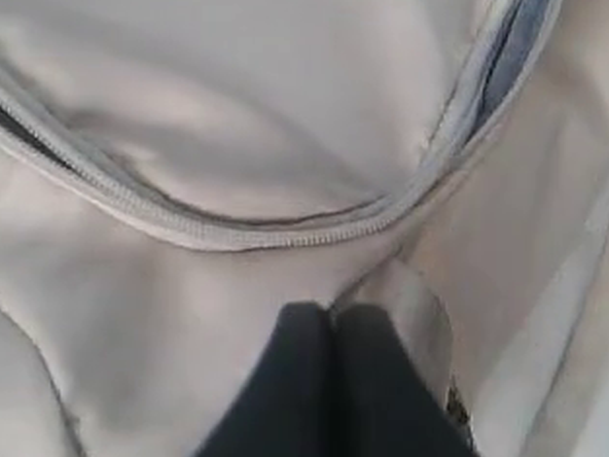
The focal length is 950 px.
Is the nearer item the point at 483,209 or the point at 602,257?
the point at 483,209

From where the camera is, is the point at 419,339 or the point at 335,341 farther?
the point at 419,339

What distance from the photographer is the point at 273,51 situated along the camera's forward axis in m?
0.305

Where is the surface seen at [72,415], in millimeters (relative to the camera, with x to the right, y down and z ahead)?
(-50, 40, 214)

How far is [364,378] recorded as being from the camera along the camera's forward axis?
0.097 metres

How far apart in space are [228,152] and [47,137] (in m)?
0.045

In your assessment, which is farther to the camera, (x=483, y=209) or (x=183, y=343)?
(x=483, y=209)

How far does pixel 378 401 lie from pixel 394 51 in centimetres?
22.1

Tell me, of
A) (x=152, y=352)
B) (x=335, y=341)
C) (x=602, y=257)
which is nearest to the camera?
(x=335, y=341)

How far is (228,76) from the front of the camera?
0.285 metres

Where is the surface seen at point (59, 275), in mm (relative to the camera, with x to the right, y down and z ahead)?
(-57, 10, 226)

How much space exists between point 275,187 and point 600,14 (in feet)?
0.623

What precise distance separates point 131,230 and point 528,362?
25.6cm

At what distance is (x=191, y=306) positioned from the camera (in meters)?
0.231

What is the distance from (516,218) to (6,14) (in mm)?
186

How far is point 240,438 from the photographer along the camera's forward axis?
87mm

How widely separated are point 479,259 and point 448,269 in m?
0.022

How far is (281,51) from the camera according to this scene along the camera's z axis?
30.5cm

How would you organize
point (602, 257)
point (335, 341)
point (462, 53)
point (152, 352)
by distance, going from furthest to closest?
point (602, 257), point (462, 53), point (152, 352), point (335, 341)

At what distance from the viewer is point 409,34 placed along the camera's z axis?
11.99 inches

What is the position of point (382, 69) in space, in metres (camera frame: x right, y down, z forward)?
(0.024, -0.050, 0.297)

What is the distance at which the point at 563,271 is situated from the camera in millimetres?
448

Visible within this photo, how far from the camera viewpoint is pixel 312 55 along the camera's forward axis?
30.4 cm
